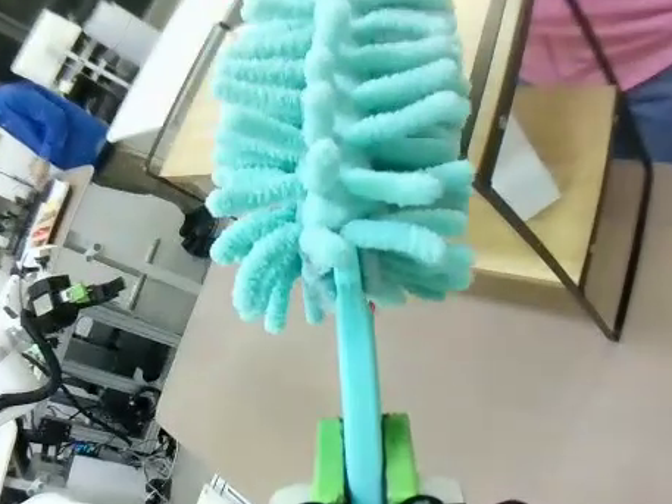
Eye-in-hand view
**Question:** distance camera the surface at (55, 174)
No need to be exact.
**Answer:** About 224 cm

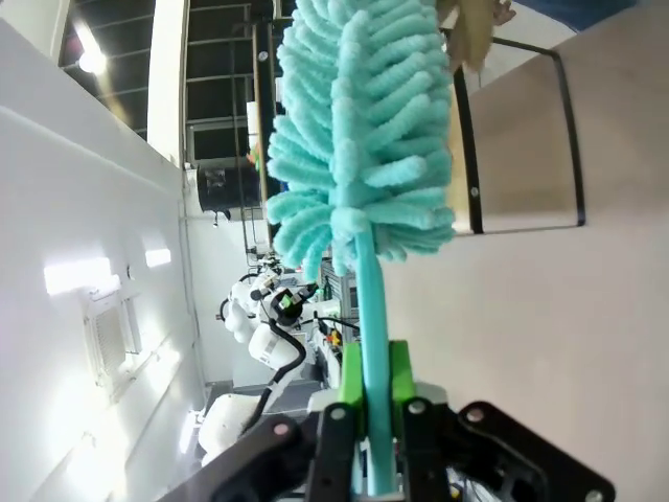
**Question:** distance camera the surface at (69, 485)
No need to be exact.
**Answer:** About 167 cm

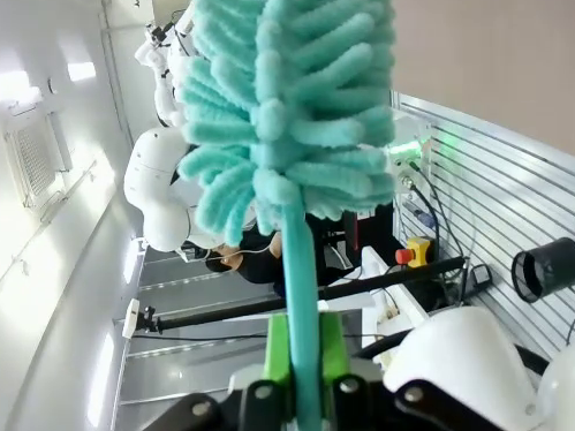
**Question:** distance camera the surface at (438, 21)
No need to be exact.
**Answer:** About 57 cm

